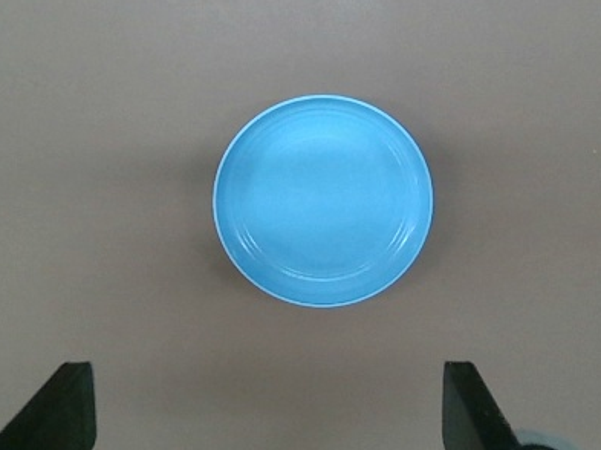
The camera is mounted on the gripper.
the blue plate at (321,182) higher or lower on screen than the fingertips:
higher
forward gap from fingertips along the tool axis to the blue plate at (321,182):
15 inches
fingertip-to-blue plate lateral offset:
1 inch to the right
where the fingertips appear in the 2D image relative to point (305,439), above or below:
above
